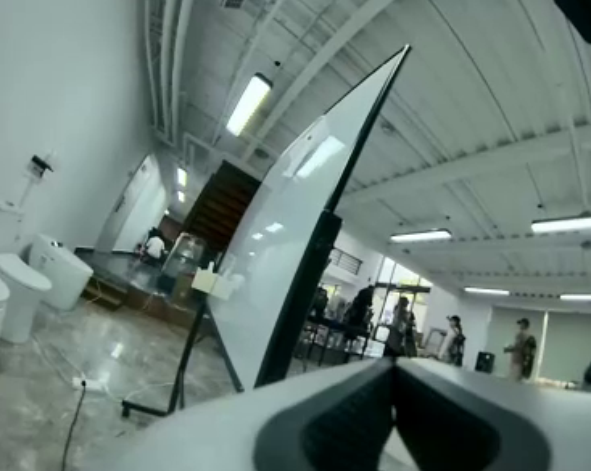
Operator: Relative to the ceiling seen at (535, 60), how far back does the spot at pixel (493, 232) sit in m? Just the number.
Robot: 1.93
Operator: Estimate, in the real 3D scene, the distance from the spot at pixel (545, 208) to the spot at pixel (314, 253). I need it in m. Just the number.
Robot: 3.17
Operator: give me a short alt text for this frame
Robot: Tilted wide-angle view of a large indoor space with a big white board on a stand, toilets along the left wall and people in the background.
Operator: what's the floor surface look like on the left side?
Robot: It's a shiny grey floor with a mottled, marble-like pattern.
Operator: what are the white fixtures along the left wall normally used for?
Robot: They look like toilets, which are used as bathroom fixtures for disposing of human waste.
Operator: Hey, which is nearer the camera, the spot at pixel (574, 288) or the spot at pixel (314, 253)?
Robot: spot at pixel (314, 253)
